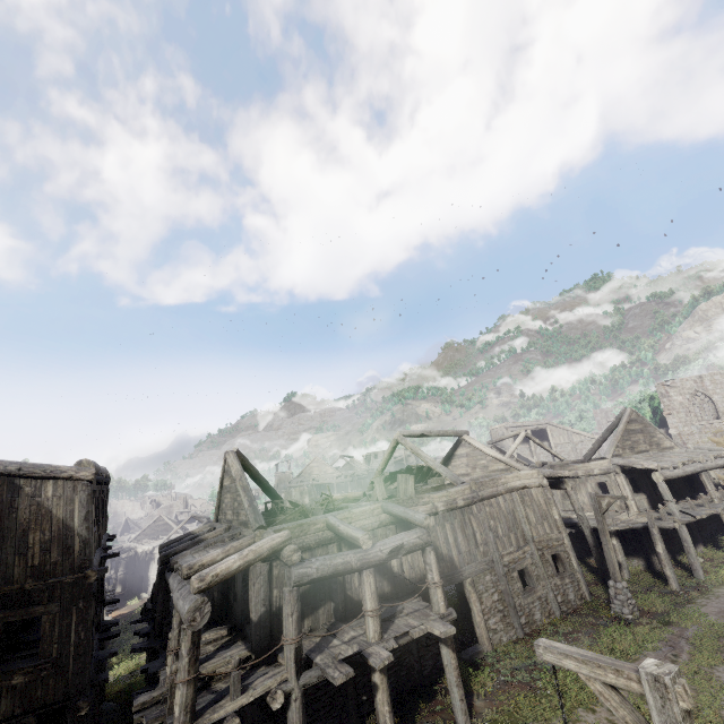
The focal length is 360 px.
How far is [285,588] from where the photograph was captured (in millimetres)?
9297

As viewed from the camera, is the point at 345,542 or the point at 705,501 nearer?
the point at 345,542

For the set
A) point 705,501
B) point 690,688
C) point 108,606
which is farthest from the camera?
point 108,606

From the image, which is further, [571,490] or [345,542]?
[571,490]

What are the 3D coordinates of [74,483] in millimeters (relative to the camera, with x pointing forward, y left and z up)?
(10125, 8053, -3401)

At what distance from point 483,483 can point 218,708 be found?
40.4ft

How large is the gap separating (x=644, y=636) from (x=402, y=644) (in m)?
9.20

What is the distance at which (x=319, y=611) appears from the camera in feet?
37.0

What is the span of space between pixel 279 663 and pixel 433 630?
422cm

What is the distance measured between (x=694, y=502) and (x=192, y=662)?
2768 centimetres

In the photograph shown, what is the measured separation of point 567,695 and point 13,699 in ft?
46.4

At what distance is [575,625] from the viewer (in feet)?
47.4

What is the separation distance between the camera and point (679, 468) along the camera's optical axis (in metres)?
20.6

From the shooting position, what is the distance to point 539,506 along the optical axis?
1748 centimetres

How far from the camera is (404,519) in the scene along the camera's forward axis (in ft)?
40.6

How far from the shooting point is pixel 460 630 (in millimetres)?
15219

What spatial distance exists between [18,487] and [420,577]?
12.6 m

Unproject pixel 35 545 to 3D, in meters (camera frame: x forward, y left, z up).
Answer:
(9.30, 8.38, -4.72)

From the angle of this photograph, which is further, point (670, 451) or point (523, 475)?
point (670, 451)

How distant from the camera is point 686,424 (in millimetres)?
34562

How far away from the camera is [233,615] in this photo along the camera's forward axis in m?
13.0

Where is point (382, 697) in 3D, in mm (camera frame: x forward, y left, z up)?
(9156, -529, -8484)

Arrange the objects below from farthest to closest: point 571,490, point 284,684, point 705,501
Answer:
point 705,501 > point 571,490 > point 284,684
